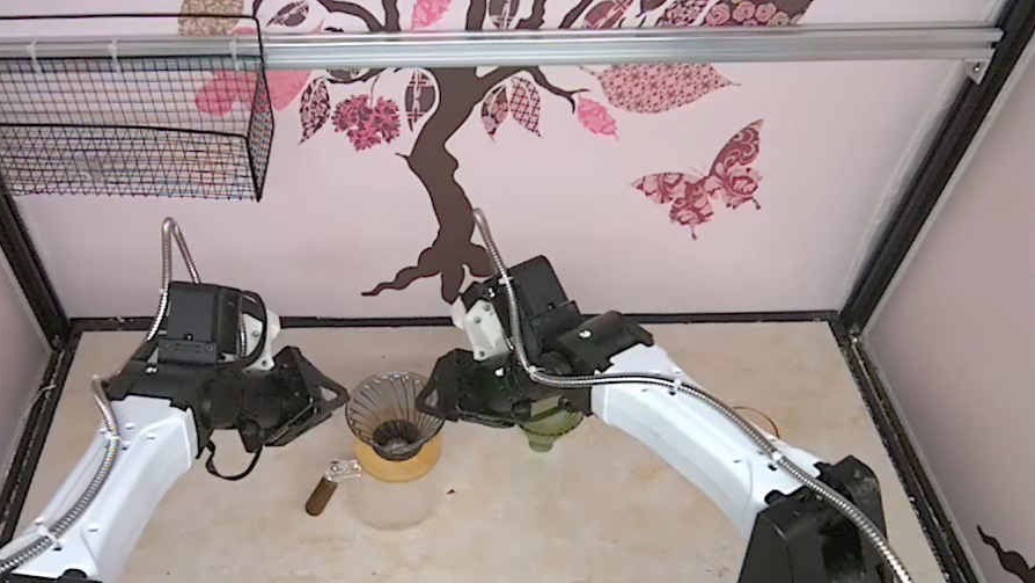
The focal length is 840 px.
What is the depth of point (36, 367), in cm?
122.7
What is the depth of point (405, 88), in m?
1.007
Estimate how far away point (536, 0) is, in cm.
92.7
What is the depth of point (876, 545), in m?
0.572
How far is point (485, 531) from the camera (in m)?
1.021
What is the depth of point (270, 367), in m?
0.807
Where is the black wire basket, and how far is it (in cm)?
(159, 131), 81.2 cm
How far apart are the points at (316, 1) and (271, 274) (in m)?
0.406
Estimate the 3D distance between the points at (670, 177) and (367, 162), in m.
0.403
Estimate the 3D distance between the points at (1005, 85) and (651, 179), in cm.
40.2
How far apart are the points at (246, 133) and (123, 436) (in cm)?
38.5
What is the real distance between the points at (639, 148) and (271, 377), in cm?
59.0
